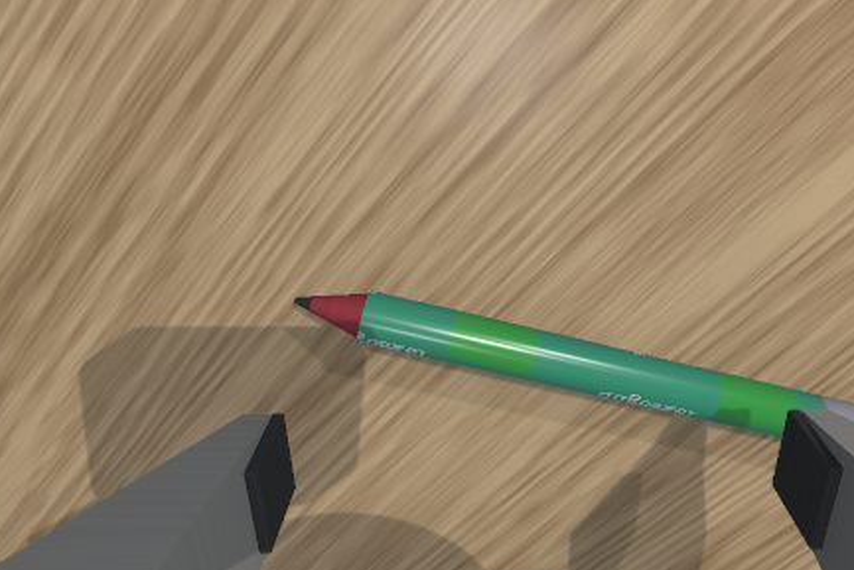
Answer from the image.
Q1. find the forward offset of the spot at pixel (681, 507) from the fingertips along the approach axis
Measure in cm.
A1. 2.5 centimetres

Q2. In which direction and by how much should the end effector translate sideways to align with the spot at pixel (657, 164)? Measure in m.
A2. Right by 0.024 metres

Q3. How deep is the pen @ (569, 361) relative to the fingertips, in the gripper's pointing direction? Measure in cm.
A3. 1.5 centimetres

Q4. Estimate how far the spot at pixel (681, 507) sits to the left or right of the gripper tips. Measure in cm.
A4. Right by 3.9 centimetres

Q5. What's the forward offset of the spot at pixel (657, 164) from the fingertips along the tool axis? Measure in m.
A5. 0.024 metres

